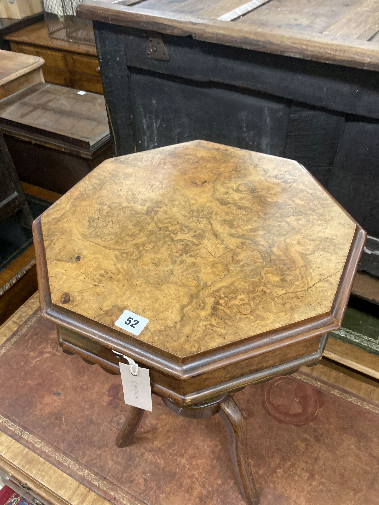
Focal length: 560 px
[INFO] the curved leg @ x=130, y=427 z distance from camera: 94 cm.
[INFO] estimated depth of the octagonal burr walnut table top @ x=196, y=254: 77 cm.
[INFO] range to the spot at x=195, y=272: 75 cm.
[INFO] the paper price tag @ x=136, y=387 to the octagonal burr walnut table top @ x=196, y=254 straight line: 19 cm.
